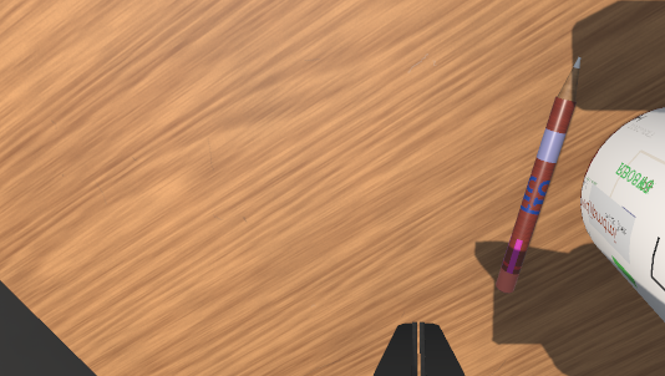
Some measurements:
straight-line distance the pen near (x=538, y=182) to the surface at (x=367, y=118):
7.4 centimeters
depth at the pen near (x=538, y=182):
16.9 centimeters
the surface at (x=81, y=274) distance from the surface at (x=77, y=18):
11.3 centimeters
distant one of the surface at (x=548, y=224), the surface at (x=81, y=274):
the surface at (x=81, y=274)
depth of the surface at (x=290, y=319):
21.9 centimeters
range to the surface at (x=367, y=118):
18.0 centimeters
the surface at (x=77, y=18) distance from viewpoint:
18.5 centimeters
